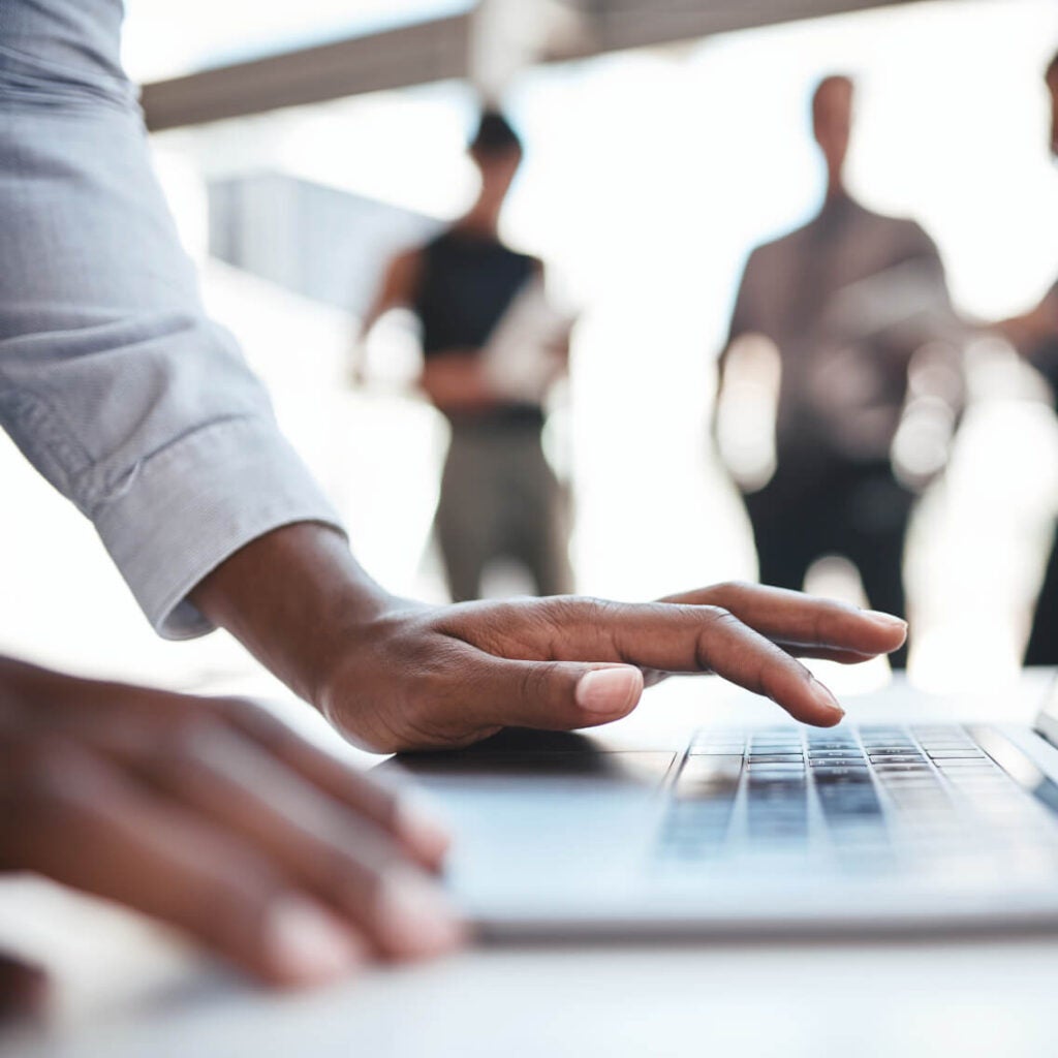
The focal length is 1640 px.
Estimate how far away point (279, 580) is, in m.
1.483
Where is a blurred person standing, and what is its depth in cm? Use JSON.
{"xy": [847, 377], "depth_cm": 313.4}
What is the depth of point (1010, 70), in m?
4.505
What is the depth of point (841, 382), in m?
3.125
